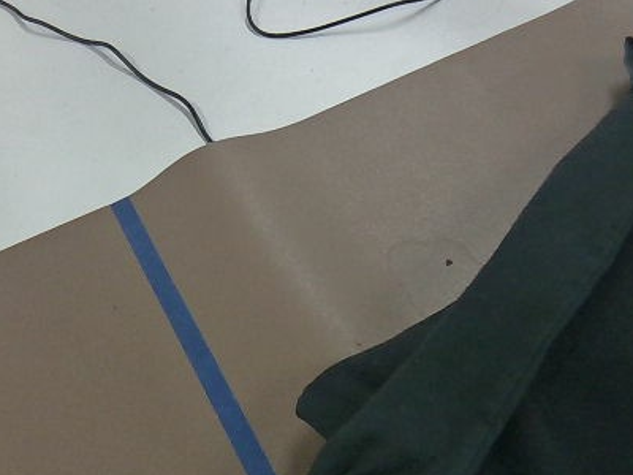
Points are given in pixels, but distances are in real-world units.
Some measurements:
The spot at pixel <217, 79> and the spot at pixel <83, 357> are 12.3 inches apart.
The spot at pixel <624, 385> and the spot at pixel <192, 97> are 15.4 inches apart.
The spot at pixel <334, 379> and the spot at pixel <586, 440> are 4.0 inches apart.
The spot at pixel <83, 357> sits 12.7 inches from the camera.
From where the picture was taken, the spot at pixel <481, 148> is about 15.1 inches away.
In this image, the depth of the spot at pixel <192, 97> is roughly 22.5 inches.
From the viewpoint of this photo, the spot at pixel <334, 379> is 11.9 inches away.
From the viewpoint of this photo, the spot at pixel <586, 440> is 11.2 inches away.
